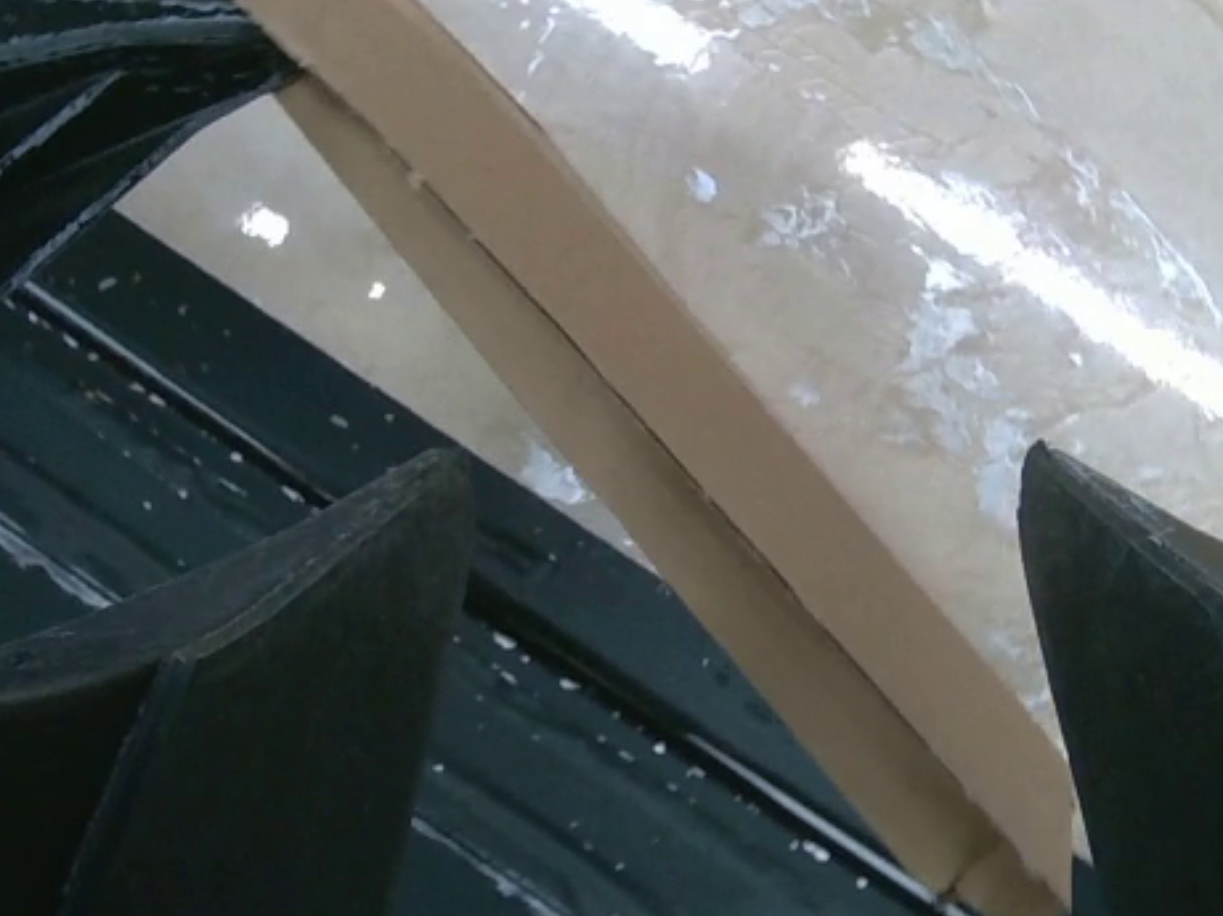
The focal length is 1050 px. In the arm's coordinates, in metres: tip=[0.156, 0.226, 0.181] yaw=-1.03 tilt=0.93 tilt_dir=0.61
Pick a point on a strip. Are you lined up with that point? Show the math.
Strip: pixel (648, 399)
Going straight down, the gripper lands at: (800, 433)
Error right in the picture: about -0.019 m
Error up in the picture: about 0.010 m
Picture right, in the arm's axes = (cos(yaw), sin(yaw)) = (cos(-1.03), sin(-1.03)) = (0.515, -0.857)
Picture up, in the arm's axes = (-sin(yaw), cos(yaw)) = (0.857, 0.515)
Move = error right * picture right + error up * picture up = -0.019 * (0.515, -0.857) + 0.010 * (0.857, 0.515) = (-0.001, 0.021) m
Goal = tip + move = (0.156, 0.226) + (-0.001, 0.021) = (0.155, 0.247) m
Length of the move = sqrt((-0.001)^2 + 0.021^2) = 0.021 m
Lined up (within 0.02 m)? 0.021 >= 0.02, so no
